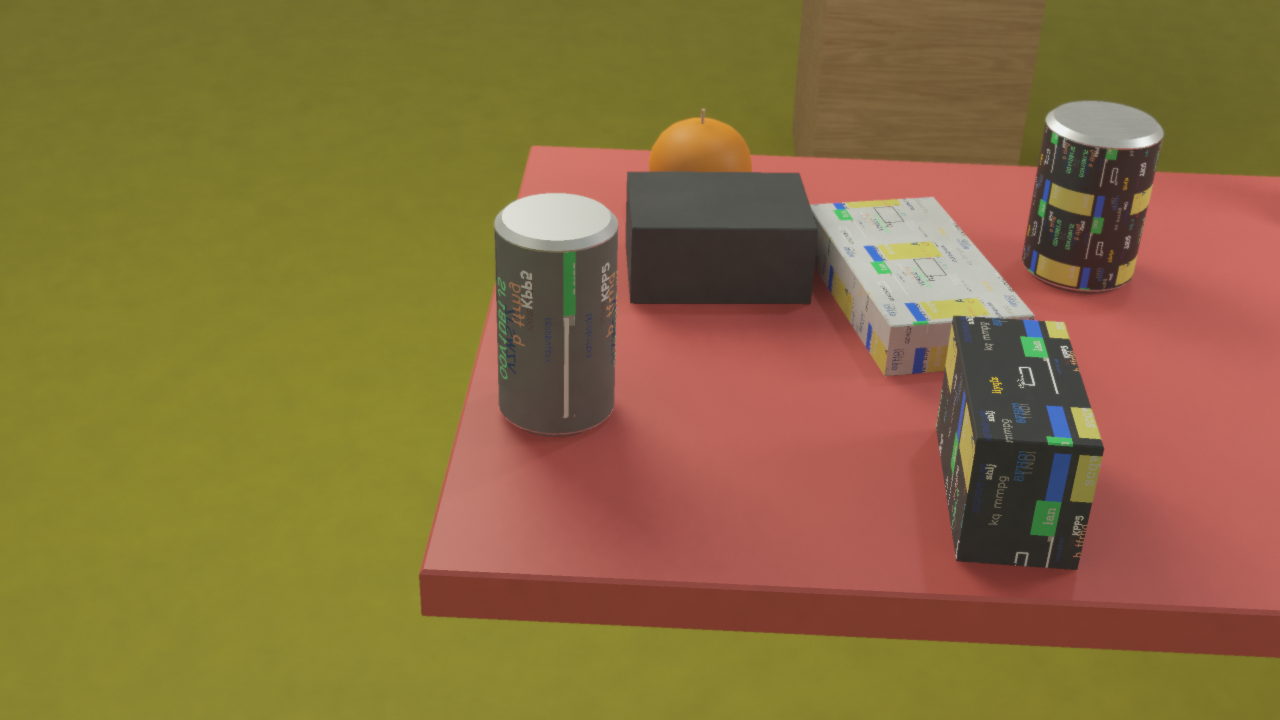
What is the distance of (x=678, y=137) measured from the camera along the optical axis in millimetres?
1064

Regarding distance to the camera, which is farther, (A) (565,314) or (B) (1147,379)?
(B) (1147,379)

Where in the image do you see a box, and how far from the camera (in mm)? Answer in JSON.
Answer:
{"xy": [906, 279], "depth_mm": 950}

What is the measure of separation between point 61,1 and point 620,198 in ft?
9.953

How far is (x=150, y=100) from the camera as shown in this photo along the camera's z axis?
3180mm

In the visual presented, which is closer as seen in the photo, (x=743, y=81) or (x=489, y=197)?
(x=489, y=197)

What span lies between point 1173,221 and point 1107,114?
0.521 ft

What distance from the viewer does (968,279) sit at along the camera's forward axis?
95.2 cm

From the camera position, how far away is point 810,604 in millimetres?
748

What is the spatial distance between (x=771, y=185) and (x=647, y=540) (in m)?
0.332

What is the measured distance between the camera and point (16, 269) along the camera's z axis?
2.527 m

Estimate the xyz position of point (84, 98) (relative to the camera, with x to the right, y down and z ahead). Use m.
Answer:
(-1.157, -0.544, 3.179)

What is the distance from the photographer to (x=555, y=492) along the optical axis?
0.807 m

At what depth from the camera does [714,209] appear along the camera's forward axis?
3.227 feet

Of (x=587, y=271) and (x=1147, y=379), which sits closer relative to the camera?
(x=587, y=271)

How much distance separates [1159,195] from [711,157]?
0.358 meters

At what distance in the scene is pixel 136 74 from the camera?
10.845 feet

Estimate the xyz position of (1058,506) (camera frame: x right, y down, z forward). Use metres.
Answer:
(0.204, 0.071, 0.743)
